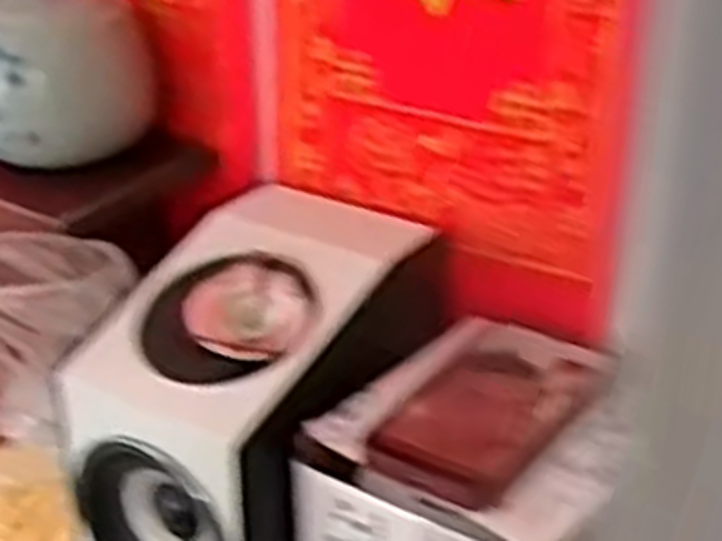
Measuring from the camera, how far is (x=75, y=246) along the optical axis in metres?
0.759

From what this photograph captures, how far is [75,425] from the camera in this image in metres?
0.732

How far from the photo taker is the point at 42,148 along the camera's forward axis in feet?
2.727

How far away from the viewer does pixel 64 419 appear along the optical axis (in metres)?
0.733

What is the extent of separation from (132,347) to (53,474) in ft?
0.441

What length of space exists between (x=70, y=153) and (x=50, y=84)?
0.058 m

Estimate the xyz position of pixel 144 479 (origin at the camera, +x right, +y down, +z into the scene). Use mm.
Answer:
(-129, 124, 745)

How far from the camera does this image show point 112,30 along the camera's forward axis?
0.908 meters

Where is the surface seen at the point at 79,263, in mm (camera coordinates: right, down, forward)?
(-171, -4, 768)

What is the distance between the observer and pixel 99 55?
89.1cm

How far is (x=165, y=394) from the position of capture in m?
0.748

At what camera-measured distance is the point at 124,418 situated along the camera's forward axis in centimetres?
73.9

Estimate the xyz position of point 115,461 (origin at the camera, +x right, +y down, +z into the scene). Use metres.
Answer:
(-0.144, 0.111, 0.733)

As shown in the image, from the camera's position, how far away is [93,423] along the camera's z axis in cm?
73.5
